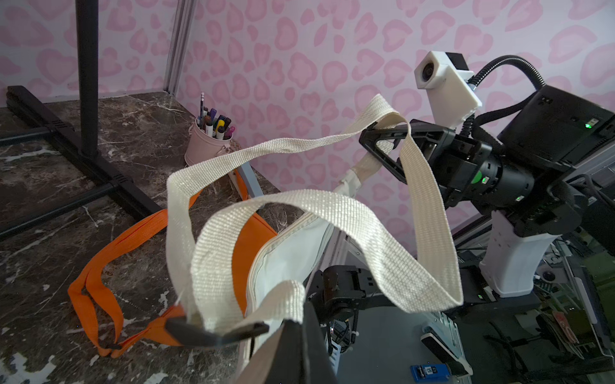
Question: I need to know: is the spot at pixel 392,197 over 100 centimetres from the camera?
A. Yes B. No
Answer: B.

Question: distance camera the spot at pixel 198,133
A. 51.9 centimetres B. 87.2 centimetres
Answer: A.

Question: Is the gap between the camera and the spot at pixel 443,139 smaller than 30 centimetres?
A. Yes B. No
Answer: A.

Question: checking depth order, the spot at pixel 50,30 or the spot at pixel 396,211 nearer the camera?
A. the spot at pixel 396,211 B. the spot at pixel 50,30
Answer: B.

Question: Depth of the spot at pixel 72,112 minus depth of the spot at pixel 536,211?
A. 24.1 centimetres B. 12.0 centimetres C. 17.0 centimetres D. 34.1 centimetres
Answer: A.

